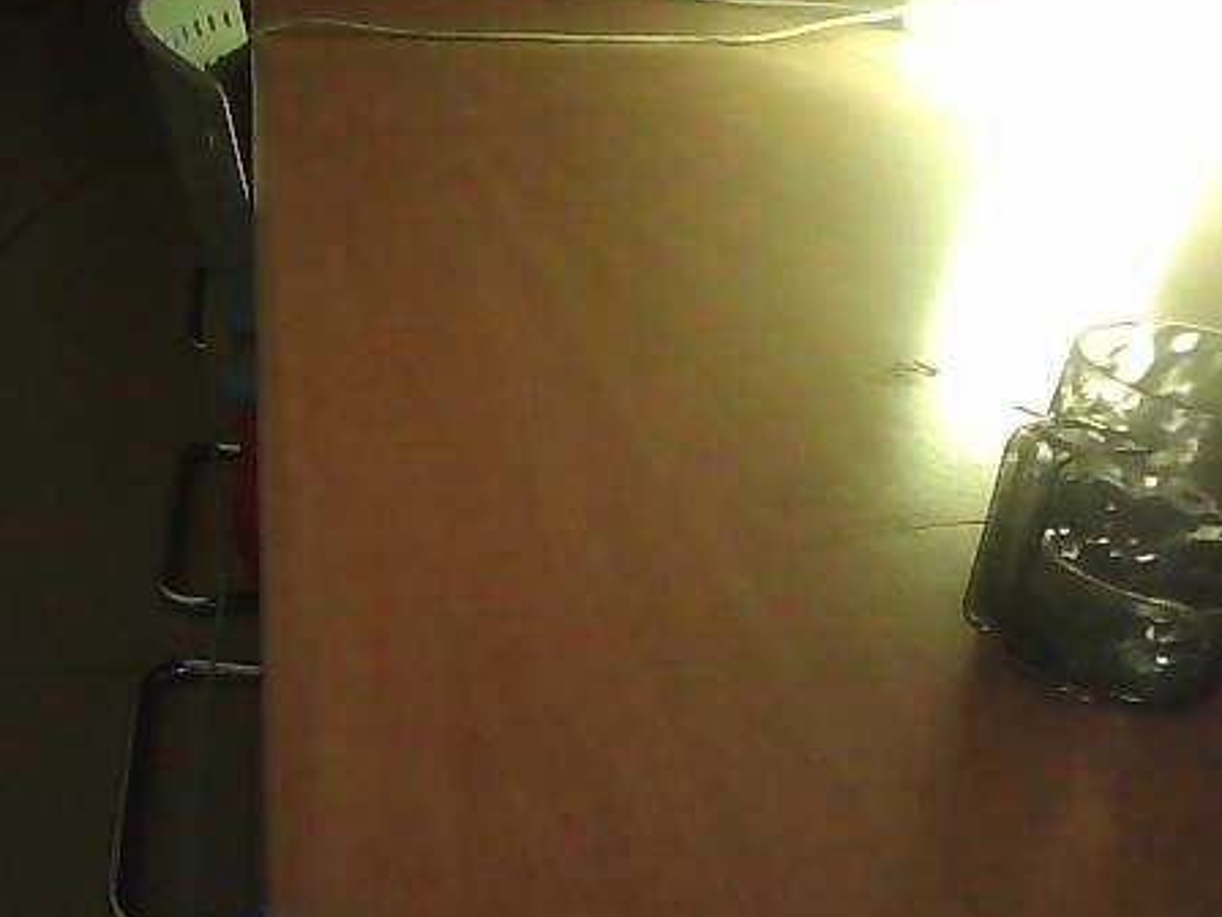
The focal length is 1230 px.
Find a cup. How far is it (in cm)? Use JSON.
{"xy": [1144, 522], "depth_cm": 35.0}
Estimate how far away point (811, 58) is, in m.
1.356
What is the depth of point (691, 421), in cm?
53.3
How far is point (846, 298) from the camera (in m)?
0.684
